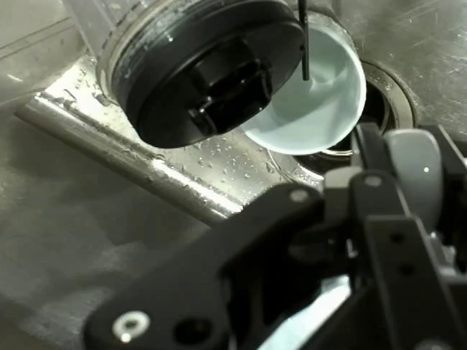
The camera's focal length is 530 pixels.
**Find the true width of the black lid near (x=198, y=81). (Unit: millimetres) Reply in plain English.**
About 90 millimetres across.

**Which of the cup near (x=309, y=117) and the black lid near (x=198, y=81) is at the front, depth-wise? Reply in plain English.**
The closer one is the black lid.

